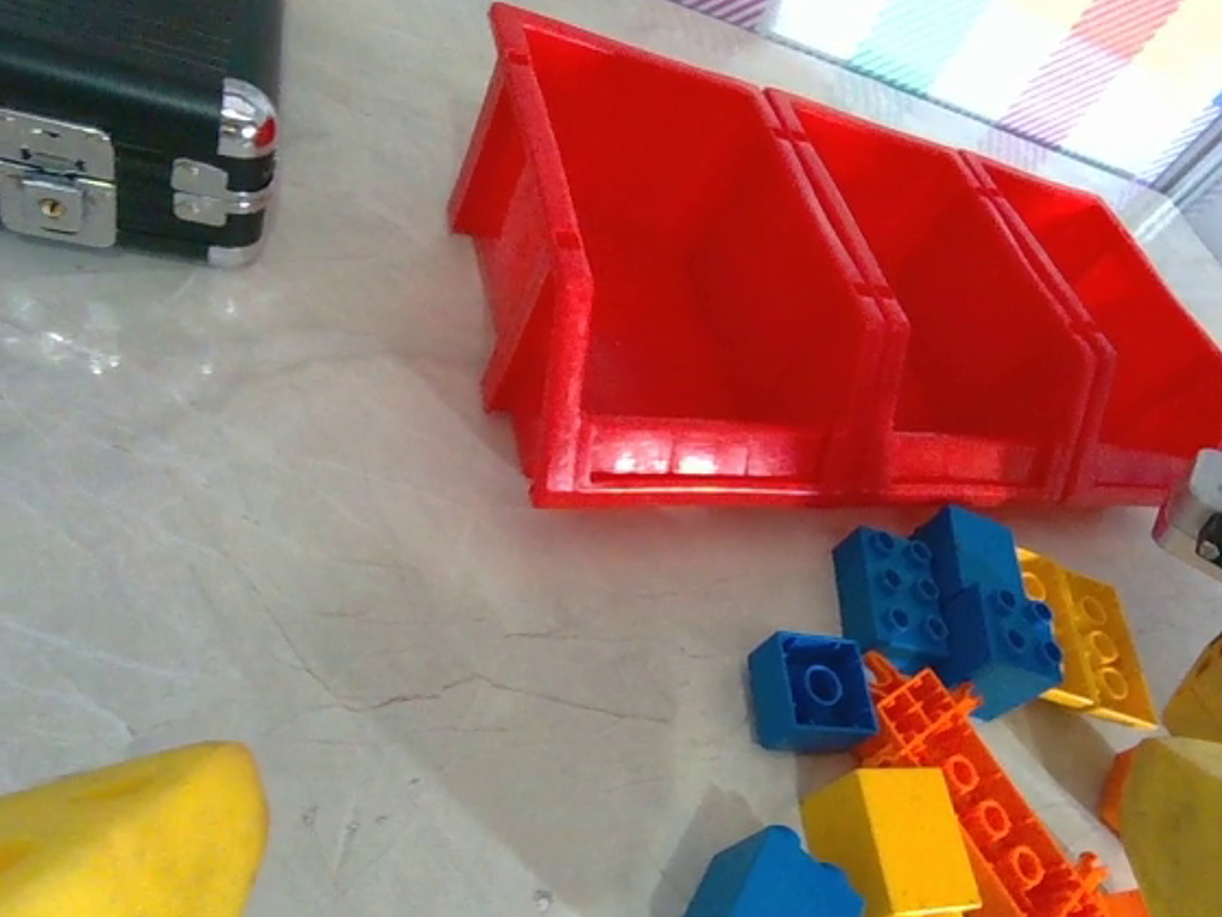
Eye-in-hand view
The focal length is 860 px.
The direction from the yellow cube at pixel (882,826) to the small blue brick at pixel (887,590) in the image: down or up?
up

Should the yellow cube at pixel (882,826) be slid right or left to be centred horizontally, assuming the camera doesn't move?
left

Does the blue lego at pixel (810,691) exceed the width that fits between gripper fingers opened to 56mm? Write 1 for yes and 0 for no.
0

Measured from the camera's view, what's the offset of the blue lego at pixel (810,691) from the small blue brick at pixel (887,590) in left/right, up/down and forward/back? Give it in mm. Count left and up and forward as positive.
34, -25, -43

